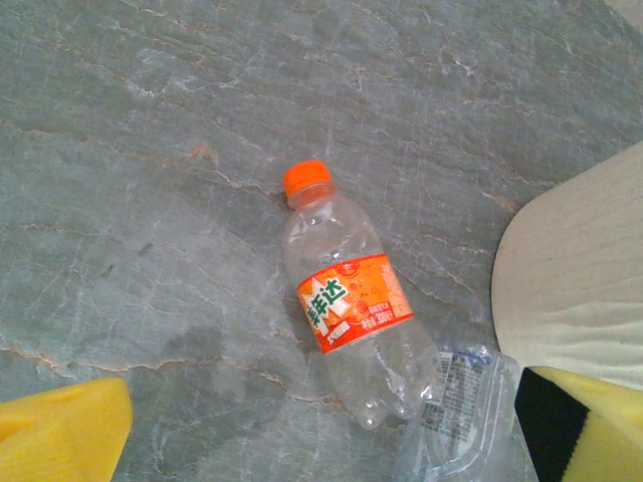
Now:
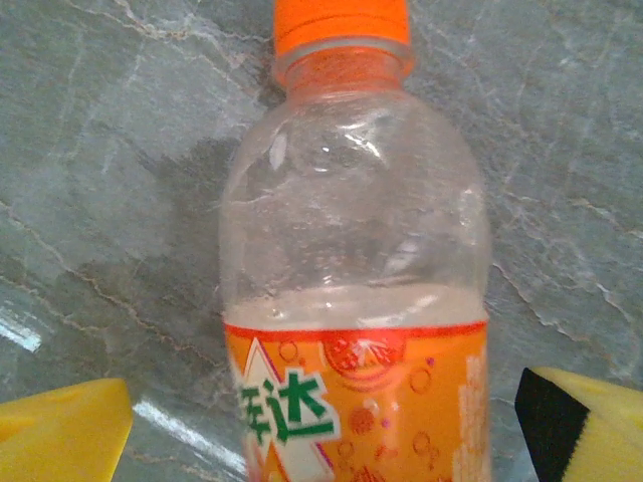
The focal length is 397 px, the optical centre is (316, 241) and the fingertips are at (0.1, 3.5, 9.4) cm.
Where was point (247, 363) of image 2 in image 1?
[312, 288]
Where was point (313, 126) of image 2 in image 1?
[308, 214]
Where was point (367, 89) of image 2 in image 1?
[321, 198]
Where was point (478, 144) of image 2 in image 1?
[372, 213]
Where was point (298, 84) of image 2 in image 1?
[299, 203]
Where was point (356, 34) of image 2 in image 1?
[313, 182]
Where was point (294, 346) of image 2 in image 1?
[326, 272]
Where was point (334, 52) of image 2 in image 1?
[308, 189]
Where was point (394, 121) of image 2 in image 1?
[331, 203]
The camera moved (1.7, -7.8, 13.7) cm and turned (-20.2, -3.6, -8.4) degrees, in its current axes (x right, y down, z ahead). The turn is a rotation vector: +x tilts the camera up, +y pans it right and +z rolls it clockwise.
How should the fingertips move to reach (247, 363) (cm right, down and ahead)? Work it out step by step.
Same point in image 1: (312, 288)
Lens distortion: small
With the camera's turn undone = (312, 288) rotated by (20.2, 3.6, 8.4) degrees = (341, 147)
Shift in y = 147 − 363 = -216 px
Pixels from centre = 147 − 241 = -94 px
Depth = (focal length × move down − pixels from centre × move ahead) / shift = (397 × (-7.8) − (-94) × 13.7) / (-216) = (-3096.6 − (-1287.8)) / (-216) = -1808.8 / (-216) = 8.4 cm
Right of the camera = (x − centre x) × depth / focal length = (247 − 316) × 8.4 / 397 = -1.5 cm
Down from the camera = (y − centre y) × depth / focal length = (363 − 241) × 8.4 / 397 = 2.6 cm
Offset = (right, down, depth) − fingertips = (-1.5, 2.6, 8.4) − (0.1, 3.5, 9.4) = (-1.6, -0.9, -1.0) cm
Between the fingers? maybe
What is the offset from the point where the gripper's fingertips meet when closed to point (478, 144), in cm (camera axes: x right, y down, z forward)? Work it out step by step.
Same point in image 1: (372, 213)
Lens distortion: small
With the camera's turn undone = (372, 213) rotated by (20.2, 3.6, 8.4) degrees = (419, 73)
Shift in y = 73 − 144 = -71 px
Pixels from centre = 73 − 241 = -168 px
Depth = (focal length × move down − pixels from centre × move ahead) / shift = (397 × (-7.8) − (-168) × 13.7) / (-71) = (-3096.6 − (-2301.6)) / (-71) = -795 / (-71) = 11.2 cm
Right of the camera = (x − centre x) × depth / focal length = (478 − 316) × 11.2 / 397 = 4.6 cm
Down from the camera = (y − centre y) × depth / focal length = (144 − 241) × 11.2 / 397 = -2.7 cm
Offset = (right, down, depth) − fingertips = (4.6, -2.7, 11.2) − (0.1, 3.5, 9.4) = (4.5, -6.2, 1.8) cm
Between the fingers? no
